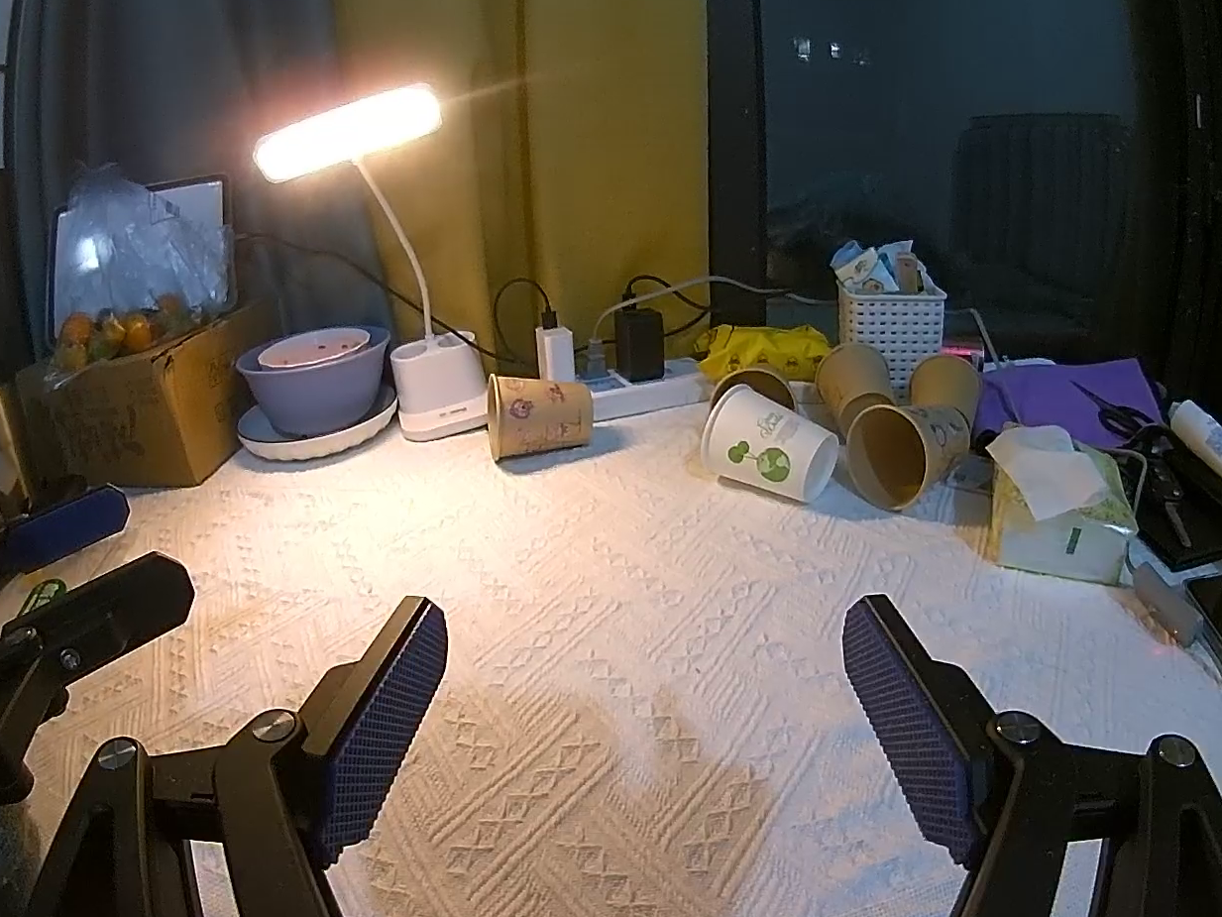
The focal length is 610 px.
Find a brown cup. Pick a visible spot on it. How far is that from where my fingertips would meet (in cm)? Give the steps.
Where the fingertips would meet: pixel (650, 605), depth: about 12.9 cm
Brown cup: pixel (540, 416), depth: about 49.3 cm
Ahead = object depth - fingertip depth = 49.3 - 12.9 = 36.4 cm
Right of the fingertips: about -8.7 cm
Down from the fingertips: about -5.3 cm
Distance = sqrt(ahead^2 + right^2 + down^2) = sqrt(36.4^2 + (-8.7)^2 + (-5.3)^2) = 37.8 cm
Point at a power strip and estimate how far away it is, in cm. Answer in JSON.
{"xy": [642, 381], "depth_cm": 60.8}
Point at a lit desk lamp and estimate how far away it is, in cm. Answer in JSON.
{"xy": [430, 392], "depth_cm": 58.7}
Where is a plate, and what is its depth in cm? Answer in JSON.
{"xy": [328, 443], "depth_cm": 50.7}
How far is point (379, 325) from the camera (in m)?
0.606
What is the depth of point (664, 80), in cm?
50.8
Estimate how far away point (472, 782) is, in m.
0.226
